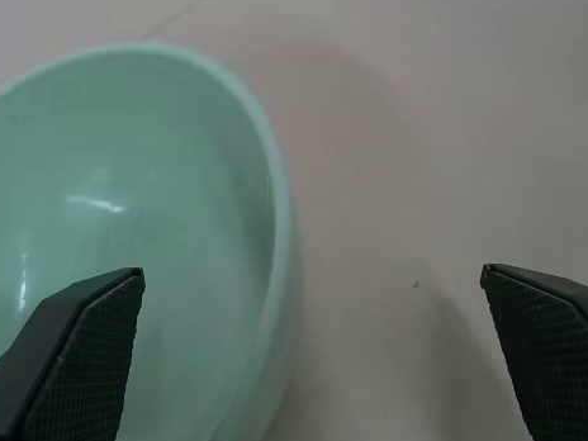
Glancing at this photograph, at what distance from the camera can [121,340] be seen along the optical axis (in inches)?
3.44

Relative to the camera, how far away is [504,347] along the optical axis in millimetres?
98

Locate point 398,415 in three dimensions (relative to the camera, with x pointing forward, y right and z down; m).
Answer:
(0.123, 0.026, 0.048)

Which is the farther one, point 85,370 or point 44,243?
point 44,243

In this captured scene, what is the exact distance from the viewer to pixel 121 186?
176 millimetres

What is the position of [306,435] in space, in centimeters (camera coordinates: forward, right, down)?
(12.7, 0.3, 5.5)

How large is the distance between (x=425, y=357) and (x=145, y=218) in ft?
0.328

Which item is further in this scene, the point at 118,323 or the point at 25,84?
the point at 25,84

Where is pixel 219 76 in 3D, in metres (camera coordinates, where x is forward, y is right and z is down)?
(0.125, -0.019, -0.036)

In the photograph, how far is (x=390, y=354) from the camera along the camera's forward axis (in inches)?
5.14

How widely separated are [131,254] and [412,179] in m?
0.094

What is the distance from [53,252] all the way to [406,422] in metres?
0.131

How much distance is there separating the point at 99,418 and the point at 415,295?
3.49 inches

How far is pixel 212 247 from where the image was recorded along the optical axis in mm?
151

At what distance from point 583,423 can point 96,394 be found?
0.072 meters

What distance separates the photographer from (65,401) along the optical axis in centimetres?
6.4

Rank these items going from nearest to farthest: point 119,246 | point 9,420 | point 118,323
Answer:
point 9,420 < point 118,323 < point 119,246

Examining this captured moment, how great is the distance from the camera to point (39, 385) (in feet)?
0.195

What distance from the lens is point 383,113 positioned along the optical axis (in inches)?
6.80

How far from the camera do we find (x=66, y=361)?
6.4 cm

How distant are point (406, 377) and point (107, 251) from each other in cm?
10.6

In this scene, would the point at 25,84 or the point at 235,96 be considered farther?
the point at 25,84

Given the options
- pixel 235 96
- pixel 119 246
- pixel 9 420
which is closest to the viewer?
pixel 9 420
